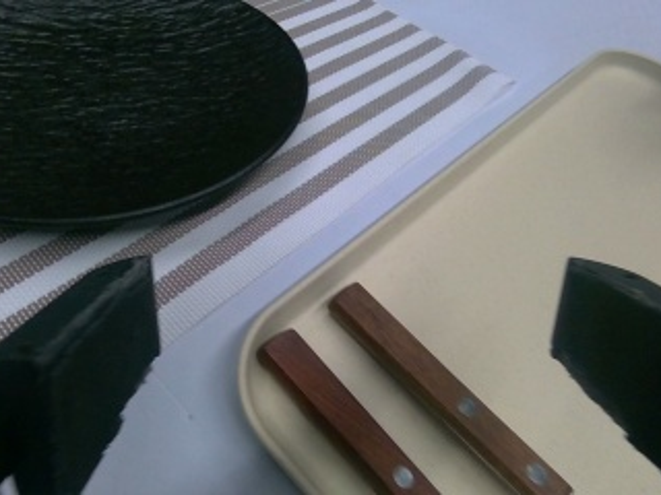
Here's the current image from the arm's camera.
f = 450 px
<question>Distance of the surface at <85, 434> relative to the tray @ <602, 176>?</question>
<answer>28.4 cm</answer>
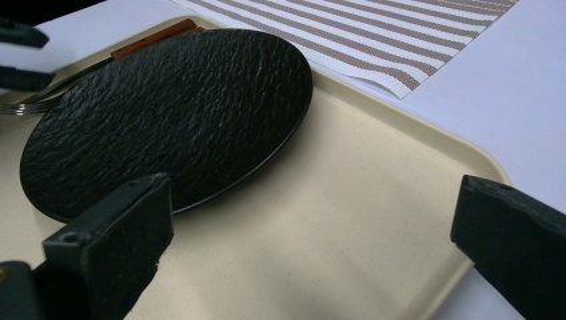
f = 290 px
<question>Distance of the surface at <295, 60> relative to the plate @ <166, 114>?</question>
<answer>10.9 cm</answer>
